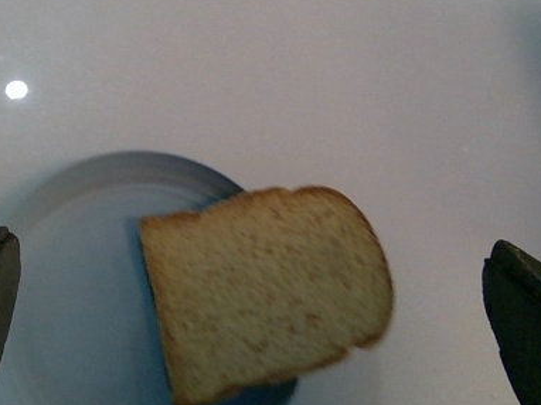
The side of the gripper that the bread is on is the right.
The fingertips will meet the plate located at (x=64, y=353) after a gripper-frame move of 0.085 m left, 0.201 m down and 0.140 m forward.
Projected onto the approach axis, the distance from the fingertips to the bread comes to 0.159 m.
